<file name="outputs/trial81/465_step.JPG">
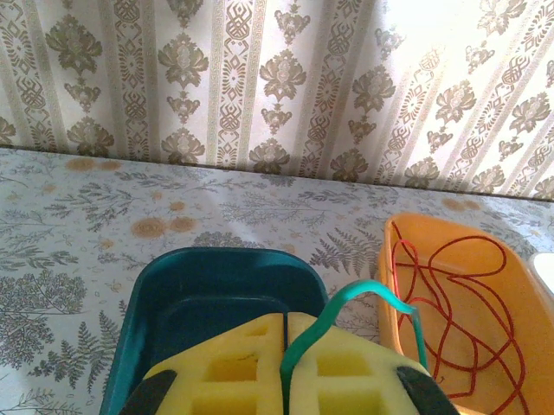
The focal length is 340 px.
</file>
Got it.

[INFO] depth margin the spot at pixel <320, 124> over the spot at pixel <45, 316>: 233 mm
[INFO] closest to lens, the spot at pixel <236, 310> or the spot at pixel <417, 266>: the spot at pixel <236, 310>
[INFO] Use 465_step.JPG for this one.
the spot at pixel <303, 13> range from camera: 443 mm
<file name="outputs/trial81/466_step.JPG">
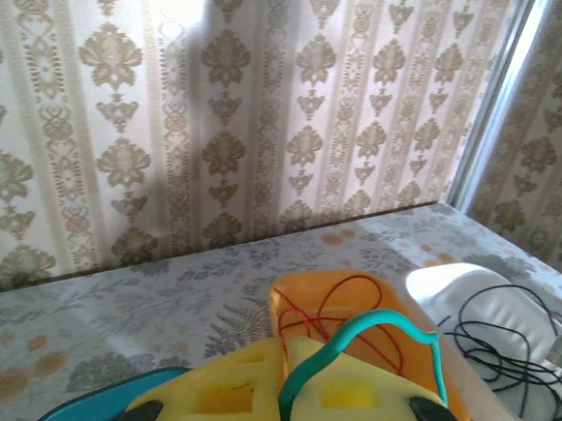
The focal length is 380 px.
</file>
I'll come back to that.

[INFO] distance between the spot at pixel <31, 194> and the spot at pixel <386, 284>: 465 mm
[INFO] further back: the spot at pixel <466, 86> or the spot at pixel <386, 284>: the spot at pixel <466, 86>
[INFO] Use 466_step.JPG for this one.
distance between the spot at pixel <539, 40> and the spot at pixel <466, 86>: 138 mm
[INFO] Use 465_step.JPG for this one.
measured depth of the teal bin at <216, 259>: 324 mm
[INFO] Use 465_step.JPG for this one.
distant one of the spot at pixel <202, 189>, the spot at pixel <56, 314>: the spot at pixel <202, 189>
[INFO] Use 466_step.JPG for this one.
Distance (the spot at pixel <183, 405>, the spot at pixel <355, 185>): 691 mm
